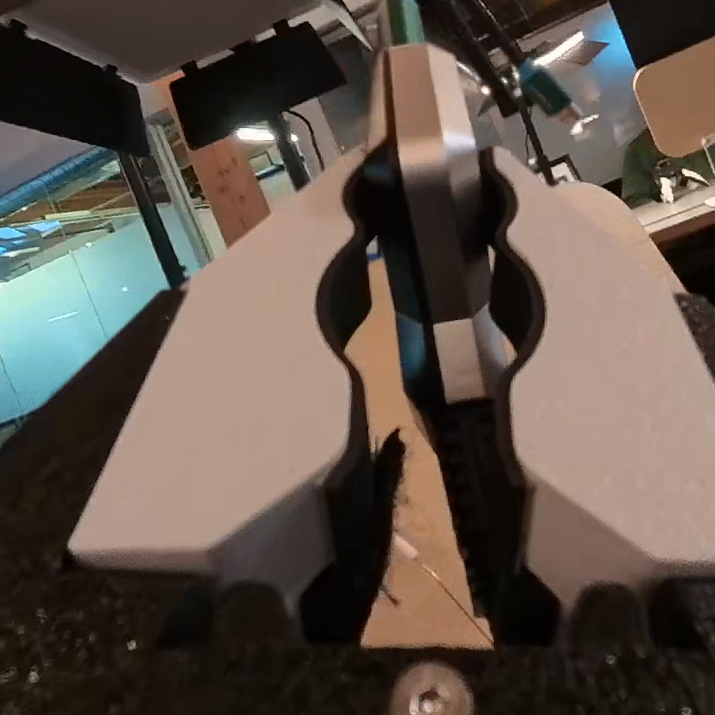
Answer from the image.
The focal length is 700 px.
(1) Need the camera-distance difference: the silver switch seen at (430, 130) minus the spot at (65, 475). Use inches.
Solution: 1.3 in
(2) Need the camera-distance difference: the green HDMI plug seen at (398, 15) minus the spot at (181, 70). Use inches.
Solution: -20.7 in
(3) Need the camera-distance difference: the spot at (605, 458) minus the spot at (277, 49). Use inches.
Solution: -22.8 in
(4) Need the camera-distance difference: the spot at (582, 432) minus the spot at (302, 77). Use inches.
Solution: -23.0 in
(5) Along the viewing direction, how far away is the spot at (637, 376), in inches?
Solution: 3.2 in
